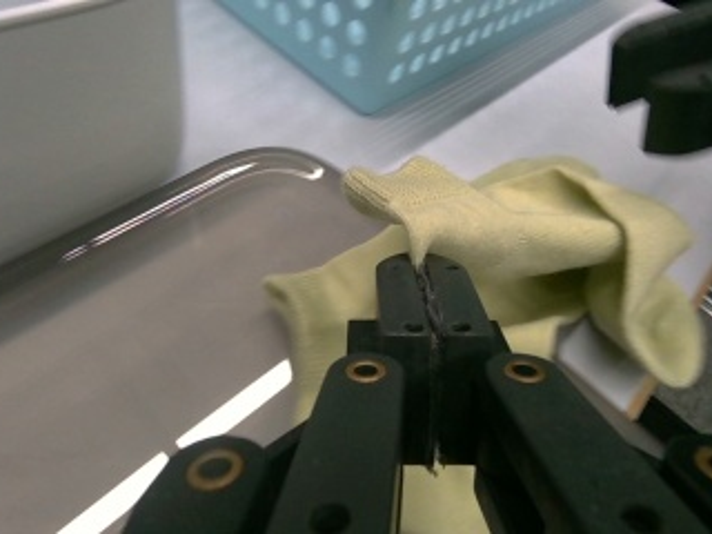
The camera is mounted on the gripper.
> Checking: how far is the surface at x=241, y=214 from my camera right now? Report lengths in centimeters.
About 18.1 cm from the camera.
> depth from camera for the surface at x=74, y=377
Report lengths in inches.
I'd say 5.4 in.
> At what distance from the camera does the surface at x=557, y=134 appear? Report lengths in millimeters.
Roughly 248 mm from the viewpoint.
